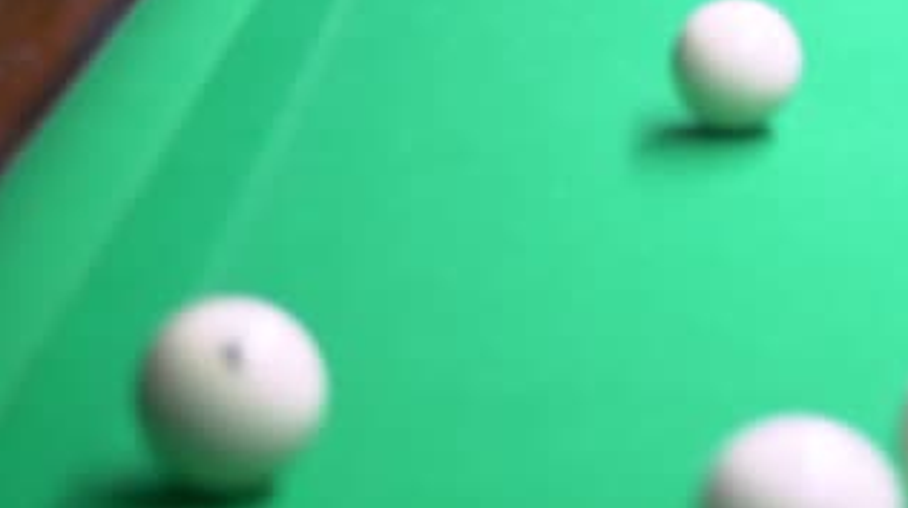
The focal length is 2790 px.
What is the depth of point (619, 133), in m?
1.191
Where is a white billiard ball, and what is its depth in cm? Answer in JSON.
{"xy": [231, 394], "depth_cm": 93.7}
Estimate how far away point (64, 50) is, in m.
1.096
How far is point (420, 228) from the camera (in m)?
1.114
